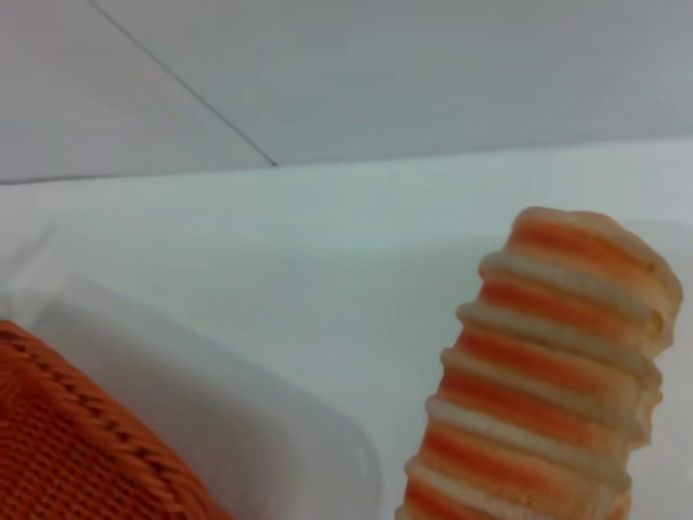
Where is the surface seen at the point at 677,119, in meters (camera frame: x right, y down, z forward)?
(0.144, -0.063, 0.296)

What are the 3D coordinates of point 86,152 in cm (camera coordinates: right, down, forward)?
(-18.2, -7.4, 44.9)

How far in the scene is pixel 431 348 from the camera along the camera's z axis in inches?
13.56

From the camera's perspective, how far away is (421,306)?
35.4cm

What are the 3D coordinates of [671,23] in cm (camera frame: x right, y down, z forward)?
(11.7, -8.7, 24.3)

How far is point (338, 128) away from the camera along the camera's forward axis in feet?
1.163

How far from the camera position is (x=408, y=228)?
1.207ft

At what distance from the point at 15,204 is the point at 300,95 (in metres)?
0.330

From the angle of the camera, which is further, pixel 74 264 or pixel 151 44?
pixel 74 264

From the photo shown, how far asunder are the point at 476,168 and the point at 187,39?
160 millimetres

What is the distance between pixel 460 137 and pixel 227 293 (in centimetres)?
17.5

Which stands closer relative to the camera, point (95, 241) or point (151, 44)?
point (151, 44)

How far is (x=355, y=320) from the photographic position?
1.211 feet

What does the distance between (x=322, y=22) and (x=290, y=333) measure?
7.15 inches

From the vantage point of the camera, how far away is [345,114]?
1.113 feet

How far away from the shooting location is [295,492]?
35.0 cm

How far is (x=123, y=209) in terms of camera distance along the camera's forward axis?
0.479 m

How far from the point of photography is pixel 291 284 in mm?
395

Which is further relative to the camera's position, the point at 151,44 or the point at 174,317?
the point at 174,317

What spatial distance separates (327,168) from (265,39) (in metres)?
0.119

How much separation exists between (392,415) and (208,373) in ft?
0.407
